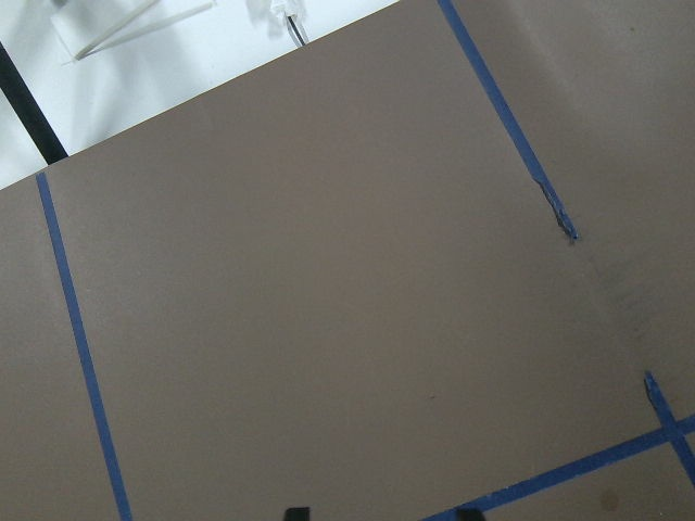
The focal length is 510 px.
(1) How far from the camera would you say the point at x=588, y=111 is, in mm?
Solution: Approximately 398 millimetres
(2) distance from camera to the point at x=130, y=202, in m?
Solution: Approximately 0.454 metres
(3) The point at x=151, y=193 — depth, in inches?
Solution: Approximately 17.8 inches
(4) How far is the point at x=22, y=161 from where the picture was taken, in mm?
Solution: Approximately 581 millimetres
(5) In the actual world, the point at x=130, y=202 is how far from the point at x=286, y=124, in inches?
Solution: Approximately 6.2 inches
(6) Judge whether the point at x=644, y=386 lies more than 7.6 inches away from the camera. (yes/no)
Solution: Yes
